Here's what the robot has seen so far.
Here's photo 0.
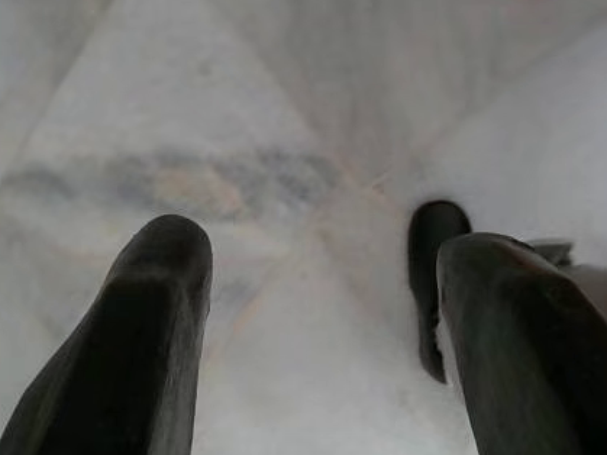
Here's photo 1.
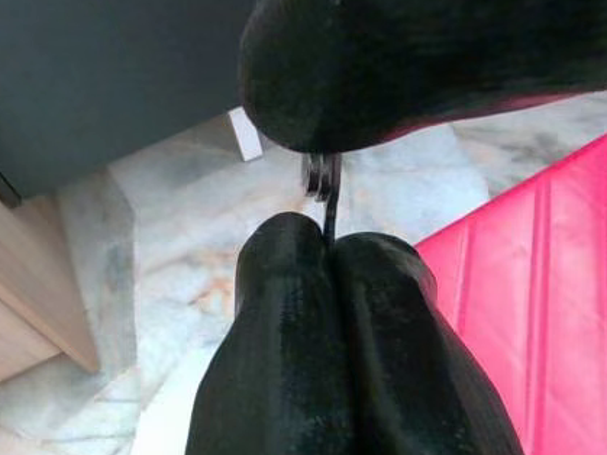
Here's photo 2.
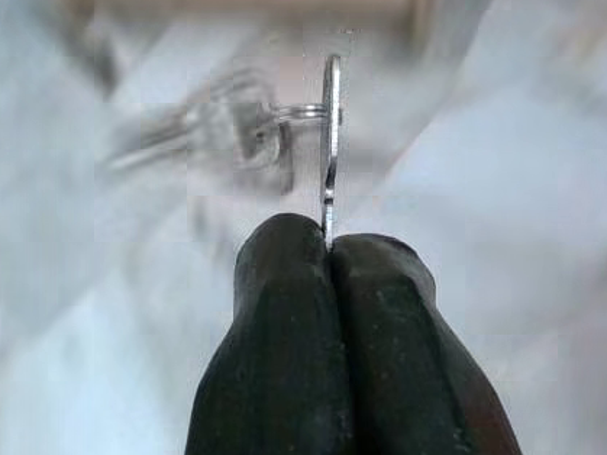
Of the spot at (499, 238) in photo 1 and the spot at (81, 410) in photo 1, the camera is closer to the spot at (499, 238) in photo 1.
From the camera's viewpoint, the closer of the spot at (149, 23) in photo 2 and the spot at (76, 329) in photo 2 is the spot at (76, 329) in photo 2.
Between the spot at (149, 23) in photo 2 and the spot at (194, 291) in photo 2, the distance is 18.0 inches.
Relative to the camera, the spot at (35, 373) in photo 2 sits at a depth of 31.6 inches.
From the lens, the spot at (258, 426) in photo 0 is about 26.7 inches away.
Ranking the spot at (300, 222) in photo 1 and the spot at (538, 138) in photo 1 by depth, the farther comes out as the spot at (538, 138) in photo 1.
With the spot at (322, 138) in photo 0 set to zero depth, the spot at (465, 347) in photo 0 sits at -21.6 inches.
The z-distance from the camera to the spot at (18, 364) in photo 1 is 30.6 inches.
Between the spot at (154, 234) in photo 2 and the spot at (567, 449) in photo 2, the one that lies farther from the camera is the spot at (154, 234) in photo 2.
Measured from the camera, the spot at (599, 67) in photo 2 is 32.2 inches away.
